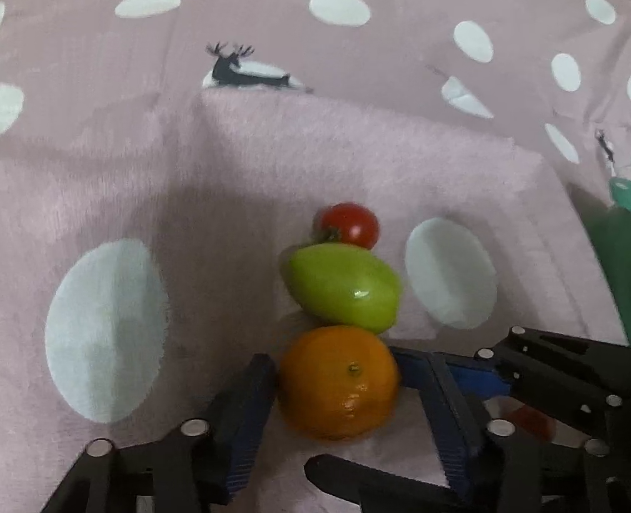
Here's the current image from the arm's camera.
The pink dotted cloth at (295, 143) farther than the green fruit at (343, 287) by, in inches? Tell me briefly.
The pink dotted cloth at (295, 143) is 1.7 inches farther back.
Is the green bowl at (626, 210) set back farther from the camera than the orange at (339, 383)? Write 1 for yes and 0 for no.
1
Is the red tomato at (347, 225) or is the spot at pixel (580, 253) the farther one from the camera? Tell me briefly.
I'd go with the spot at pixel (580, 253).
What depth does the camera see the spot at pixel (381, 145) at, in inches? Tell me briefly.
About 7.6 inches.
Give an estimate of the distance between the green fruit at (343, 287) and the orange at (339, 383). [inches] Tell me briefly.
Best guess: 1.6 inches.
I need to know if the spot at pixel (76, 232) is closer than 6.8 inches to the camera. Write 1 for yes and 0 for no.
1
